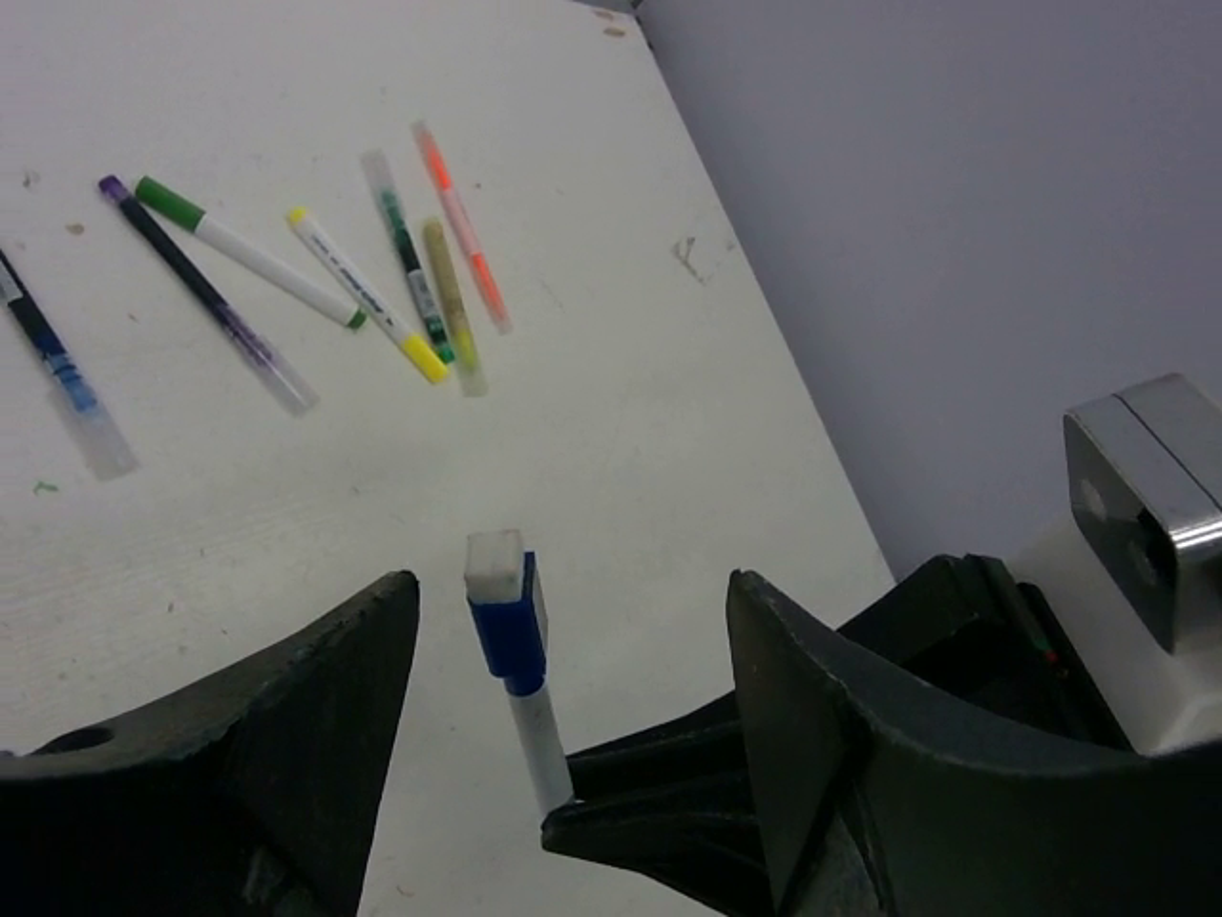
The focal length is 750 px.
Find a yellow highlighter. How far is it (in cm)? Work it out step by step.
Location: (337, 262)
Endpoints: (291, 211), (444, 379)
Apparent span = sqrt((444 - 291)**2 + (379 - 211)**2) = 227 px
Real span ~ 12.3 cm
Distance = focal length * real span / apparent span = 750 * 12.3 / 227 = 40.6 cm
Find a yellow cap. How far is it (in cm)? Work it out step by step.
Location: (426, 362)
Endpoints: (407, 338), (441, 379)
Apparent span = sqrt((441 - 407)**2 + (379 - 338)**2) = 53 px
Real span ~ 3.0 cm
Distance = focal length * real span / apparent span = 750 * 3.0 / 53 = 42.5 cm
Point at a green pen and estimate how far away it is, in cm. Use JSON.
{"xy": [375, 163], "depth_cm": 46.4}
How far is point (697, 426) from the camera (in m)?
0.59
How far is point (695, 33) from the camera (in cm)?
75.1
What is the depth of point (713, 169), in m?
0.77
